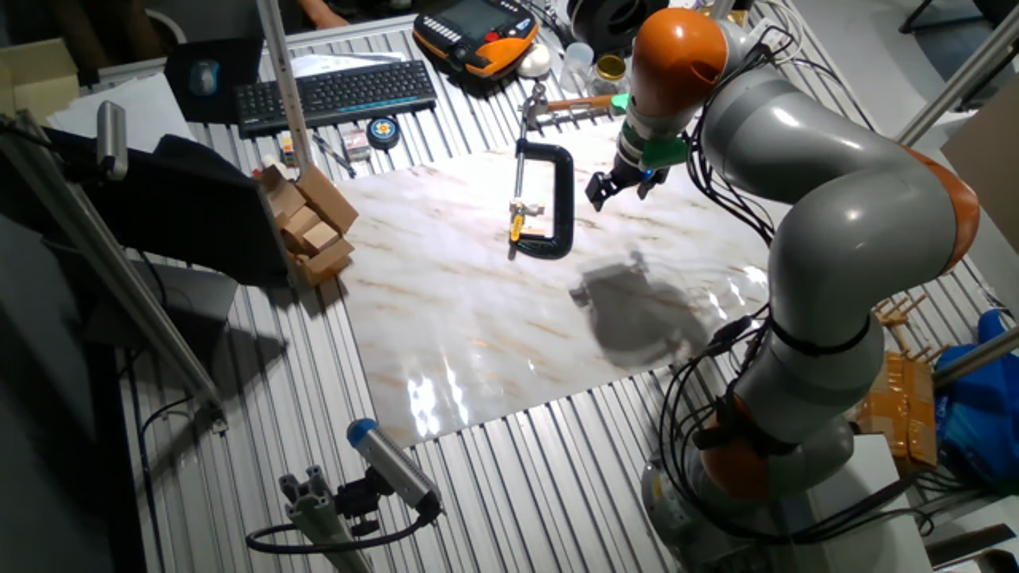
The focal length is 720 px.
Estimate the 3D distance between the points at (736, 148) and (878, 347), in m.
0.277
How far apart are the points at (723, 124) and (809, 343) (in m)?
0.275
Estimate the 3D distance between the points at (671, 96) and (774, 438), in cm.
47.5
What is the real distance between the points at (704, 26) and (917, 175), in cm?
36.3
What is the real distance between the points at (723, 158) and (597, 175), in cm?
38.1
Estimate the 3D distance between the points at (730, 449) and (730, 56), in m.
0.528
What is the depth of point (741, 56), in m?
1.000
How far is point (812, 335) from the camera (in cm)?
77.9
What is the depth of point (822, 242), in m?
0.704
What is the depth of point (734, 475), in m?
0.948
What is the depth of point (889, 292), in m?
0.727
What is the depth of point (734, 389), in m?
0.953
